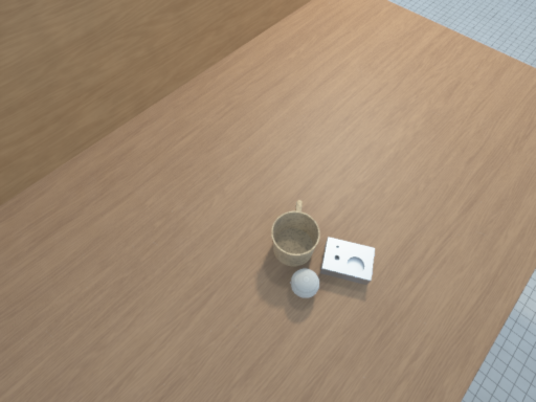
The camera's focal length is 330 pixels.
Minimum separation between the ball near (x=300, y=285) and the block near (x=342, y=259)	13 mm
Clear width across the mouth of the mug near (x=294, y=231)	68 mm
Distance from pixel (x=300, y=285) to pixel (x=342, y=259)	82 mm
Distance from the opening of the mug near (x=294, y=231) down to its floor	52 mm
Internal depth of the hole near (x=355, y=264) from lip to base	7 mm
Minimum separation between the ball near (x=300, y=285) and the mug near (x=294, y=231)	12 mm
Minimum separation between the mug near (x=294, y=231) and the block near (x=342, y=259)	16 mm
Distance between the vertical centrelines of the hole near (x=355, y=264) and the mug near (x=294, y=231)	100 mm
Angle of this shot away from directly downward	29 degrees
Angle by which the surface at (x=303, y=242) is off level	0 degrees
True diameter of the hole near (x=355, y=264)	27 mm
